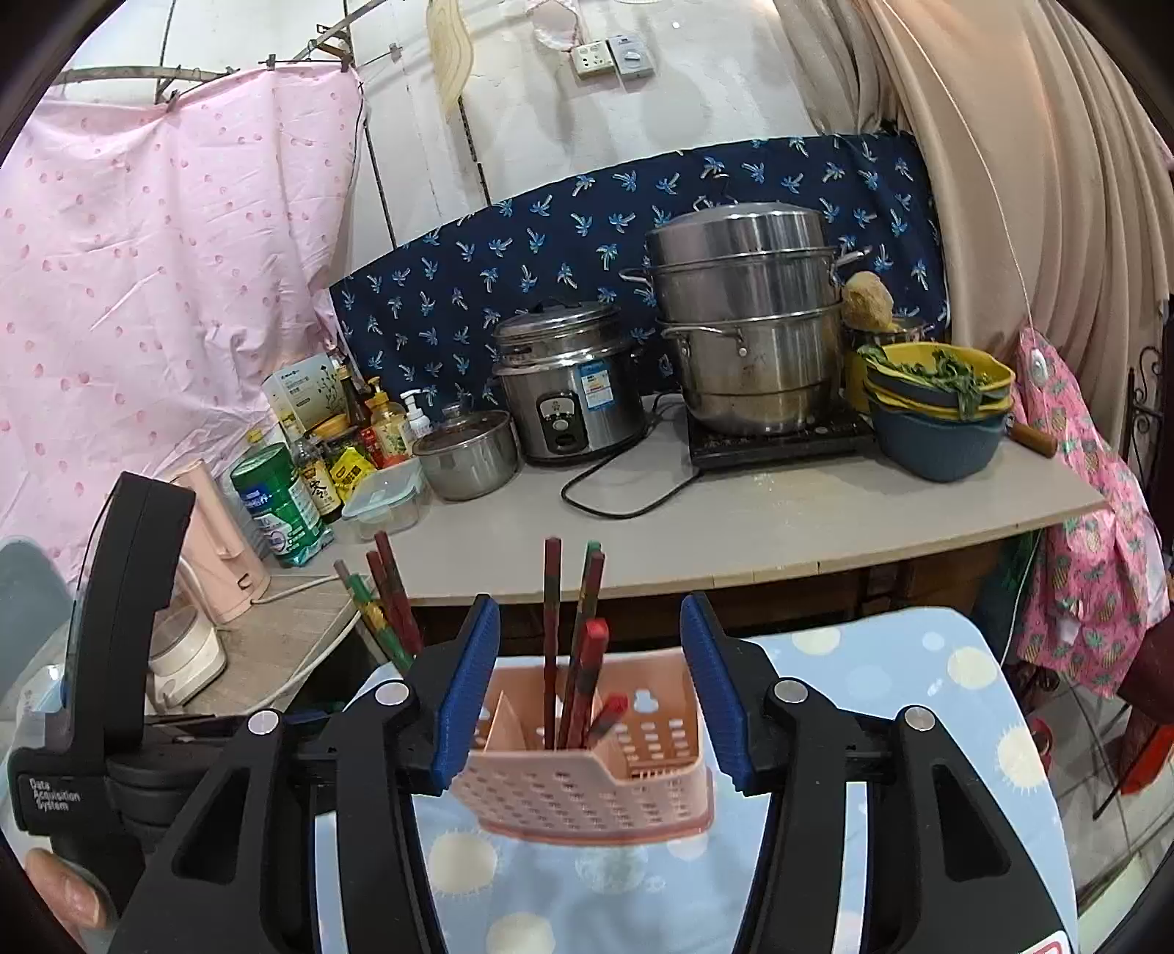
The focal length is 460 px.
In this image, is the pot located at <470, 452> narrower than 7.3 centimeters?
No
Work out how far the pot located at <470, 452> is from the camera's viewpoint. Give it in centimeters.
About 74.7 centimeters
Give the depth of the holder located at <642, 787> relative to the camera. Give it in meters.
About 0.218 meters
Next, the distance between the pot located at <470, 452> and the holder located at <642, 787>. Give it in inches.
About 24.5 inches
